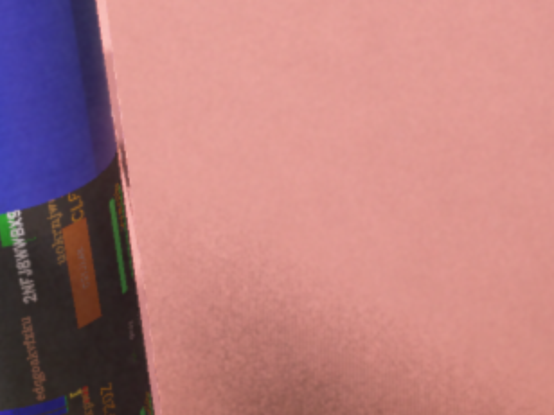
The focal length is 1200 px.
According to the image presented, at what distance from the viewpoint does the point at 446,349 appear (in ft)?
1.20

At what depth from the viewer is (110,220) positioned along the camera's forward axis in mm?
389

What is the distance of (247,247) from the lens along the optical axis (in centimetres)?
33.8

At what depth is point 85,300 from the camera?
385 mm

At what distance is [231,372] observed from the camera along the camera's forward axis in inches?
13.97

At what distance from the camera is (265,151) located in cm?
32.6
